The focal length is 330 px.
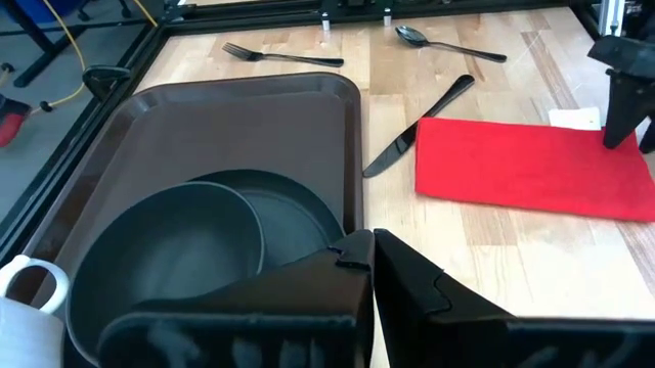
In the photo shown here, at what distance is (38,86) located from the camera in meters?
2.146

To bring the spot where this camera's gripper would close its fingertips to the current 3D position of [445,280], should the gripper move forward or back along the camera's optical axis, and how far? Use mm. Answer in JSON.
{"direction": "back", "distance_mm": 39}

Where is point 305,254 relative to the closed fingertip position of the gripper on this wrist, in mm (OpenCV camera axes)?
(-33, 43, 198)

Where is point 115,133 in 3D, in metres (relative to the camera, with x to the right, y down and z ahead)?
(-0.293, -0.074, 0.448)

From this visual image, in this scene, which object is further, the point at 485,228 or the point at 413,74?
the point at 413,74

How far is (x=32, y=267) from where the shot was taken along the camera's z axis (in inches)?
11.62

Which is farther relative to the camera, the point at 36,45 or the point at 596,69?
the point at 36,45

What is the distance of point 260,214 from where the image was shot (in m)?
0.343

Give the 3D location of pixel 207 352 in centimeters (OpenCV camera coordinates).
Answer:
(-1.3, 1.8, 3.6)

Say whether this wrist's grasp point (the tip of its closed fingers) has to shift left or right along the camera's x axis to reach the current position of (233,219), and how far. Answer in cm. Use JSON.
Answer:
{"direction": "left", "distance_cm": 9.2}

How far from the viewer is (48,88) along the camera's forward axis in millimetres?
2124

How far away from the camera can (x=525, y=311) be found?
0.896ft

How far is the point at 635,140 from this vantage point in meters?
0.362

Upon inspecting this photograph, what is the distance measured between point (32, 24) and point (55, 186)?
2.832 metres

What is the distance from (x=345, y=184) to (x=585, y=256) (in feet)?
0.769

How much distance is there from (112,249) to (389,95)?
0.365m

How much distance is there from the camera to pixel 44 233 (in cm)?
35.5

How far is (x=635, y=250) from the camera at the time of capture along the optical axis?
11.56 inches

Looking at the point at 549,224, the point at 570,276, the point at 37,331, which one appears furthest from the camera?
the point at 549,224

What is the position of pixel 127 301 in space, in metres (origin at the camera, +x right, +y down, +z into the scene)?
(-0.164, 0.093, 0.266)

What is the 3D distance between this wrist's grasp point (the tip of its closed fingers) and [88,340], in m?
0.224

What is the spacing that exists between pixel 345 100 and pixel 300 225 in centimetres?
20.5

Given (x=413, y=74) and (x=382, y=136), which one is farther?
(x=413, y=74)

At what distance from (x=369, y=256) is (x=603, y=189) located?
0.362 m

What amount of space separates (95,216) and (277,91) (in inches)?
10.93

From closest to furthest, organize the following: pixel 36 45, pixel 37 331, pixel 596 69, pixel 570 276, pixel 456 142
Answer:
pixel 37 331, pixel 570 276, pixel 456 142, pixel 596 69, pixel 36 45

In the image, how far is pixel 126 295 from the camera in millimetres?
268
